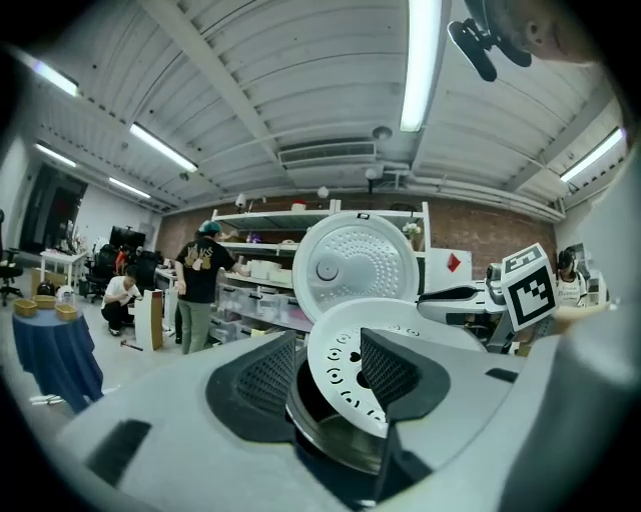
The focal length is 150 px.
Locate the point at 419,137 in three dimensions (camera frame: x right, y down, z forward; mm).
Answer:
(1043, -1370, 1324)

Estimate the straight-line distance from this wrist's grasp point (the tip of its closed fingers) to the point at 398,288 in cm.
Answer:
23.8

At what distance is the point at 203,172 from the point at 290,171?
6.663ft

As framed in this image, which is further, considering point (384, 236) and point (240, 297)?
point (240, 297)

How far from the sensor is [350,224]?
31.9 cm

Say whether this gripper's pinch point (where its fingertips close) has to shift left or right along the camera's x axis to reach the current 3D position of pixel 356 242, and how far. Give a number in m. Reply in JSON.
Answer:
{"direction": "right", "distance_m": 0.050}

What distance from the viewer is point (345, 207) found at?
7.298 feet

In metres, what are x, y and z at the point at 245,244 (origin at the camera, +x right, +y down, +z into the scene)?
(-1.037, -0.145, 1.766)

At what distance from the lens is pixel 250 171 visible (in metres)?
2.376

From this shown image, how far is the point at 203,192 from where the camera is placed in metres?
2.985

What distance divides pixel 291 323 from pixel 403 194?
92.59 inches

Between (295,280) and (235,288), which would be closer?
(295,280)

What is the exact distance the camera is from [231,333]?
1.483m

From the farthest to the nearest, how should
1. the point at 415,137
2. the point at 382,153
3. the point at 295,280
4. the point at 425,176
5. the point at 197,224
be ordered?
1. the point at 197,224
2. the point at 425,176
3. the point at 382,153
4. the point at 415,137
5. the point at 295,280

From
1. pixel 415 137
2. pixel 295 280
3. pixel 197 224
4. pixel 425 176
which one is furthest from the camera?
pixel 197 224

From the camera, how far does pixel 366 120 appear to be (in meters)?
1.330

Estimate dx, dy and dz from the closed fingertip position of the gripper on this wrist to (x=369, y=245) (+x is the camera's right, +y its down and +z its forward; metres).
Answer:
(0.078, -0.076, 0.206)

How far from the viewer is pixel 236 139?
1.625m

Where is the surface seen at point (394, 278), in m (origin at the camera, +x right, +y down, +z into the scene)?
(0.140, 0.048, 0.307)

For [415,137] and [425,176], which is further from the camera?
[425,176]

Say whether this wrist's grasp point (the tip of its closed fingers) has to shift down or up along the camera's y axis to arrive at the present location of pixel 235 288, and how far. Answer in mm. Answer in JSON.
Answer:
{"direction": "down", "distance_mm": 317}

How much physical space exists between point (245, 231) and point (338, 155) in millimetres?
1961

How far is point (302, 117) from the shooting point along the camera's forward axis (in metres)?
1.363

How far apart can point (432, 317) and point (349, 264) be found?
0.579ft

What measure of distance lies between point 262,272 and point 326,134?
1855 millimetres

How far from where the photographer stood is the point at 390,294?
0.982 feet

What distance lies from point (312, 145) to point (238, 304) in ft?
7.372
